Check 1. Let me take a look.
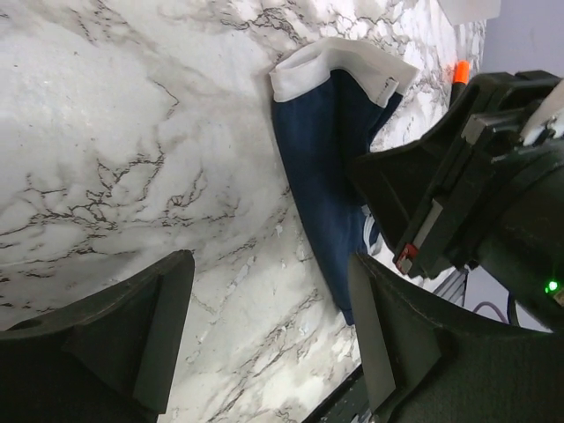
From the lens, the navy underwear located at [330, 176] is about 10.0 in away.
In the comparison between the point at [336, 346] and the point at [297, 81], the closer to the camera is the point at [297, 81].
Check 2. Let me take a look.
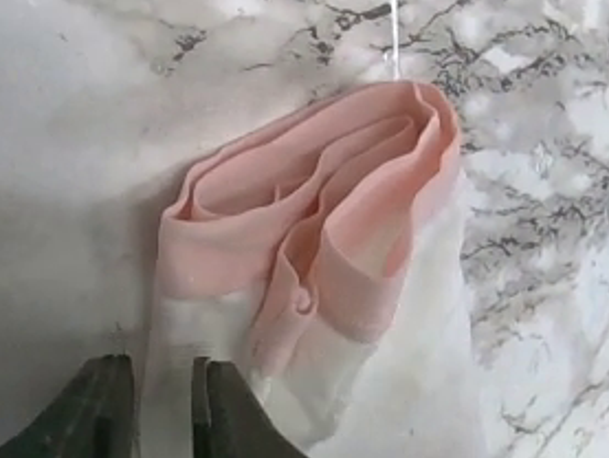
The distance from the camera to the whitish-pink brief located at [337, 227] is 5.8 in.
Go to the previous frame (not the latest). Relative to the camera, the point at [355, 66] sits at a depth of 8.9 in.
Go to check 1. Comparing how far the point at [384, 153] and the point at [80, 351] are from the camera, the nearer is the point at [80, 351].
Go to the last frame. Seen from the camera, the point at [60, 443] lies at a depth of 3.8 in.
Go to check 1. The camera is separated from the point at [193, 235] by 7.1 in.
